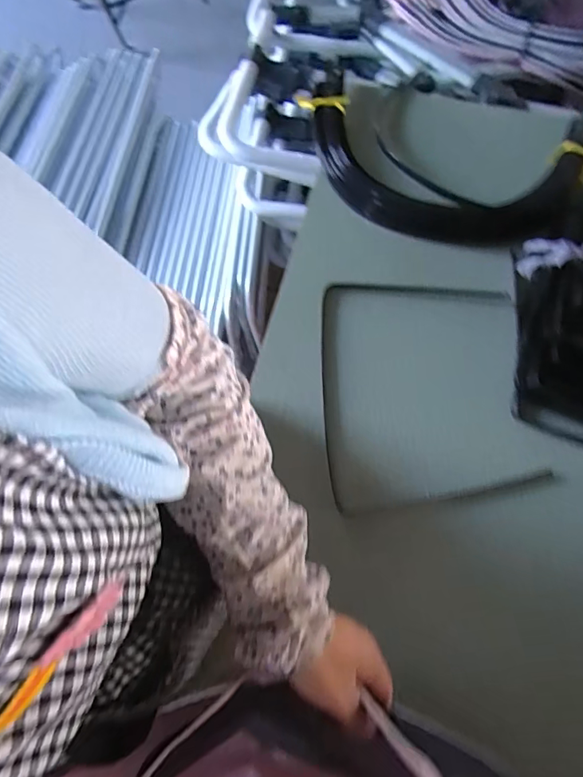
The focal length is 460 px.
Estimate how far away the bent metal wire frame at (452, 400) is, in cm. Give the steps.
Opposite edges: (329, 469), (553, 469)
Actual span ≈ 29.8 cm
Span in pixels = 553 - 329 = 224 px
Depth = focal length * actual span / span in pixels = 460 * 29.8 / 224 = 61.2 cm
